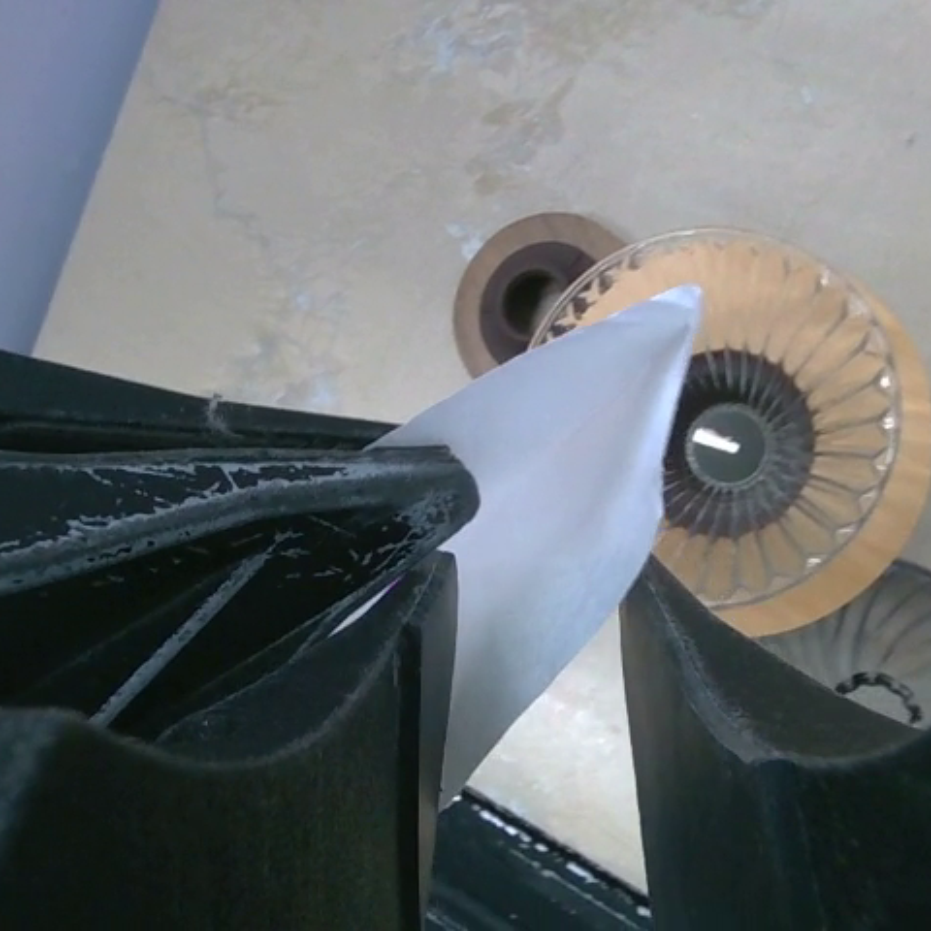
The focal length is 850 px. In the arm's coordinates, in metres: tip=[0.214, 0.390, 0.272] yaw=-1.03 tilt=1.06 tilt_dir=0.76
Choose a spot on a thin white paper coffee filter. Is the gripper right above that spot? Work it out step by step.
Thin white paper coffee filter: at (555, 427)
Where the gripper would land: (536, 564)
Offset right in the image ≈ 0.010 m
Offset up in the image ≈ 0.022 m
Image right, in the arm's axes = (cos(yaw), sin(yaw)) = (cos(-1.03), sin(-1.03)) = (0.515, -0.857)
Image up, in the arm's axes = (-sin(yaw), cos(yaw)) = (0.857, 0.515)
Move = offset right · image right + offset up · image up = 0.010 · (0.515, -0.857) + 0.022 · (0.857, 0.515) = (0.024, 0.003) m
Target = tip + move = (0.214, 0.390) + (0.024, 0.003) = (0.238, 0.393) m
Length of the move = √(0.024² + 0.003²) = 0.024 m
Lined up (within 0.02 m)? 0.024 ≥ 0.02, so no
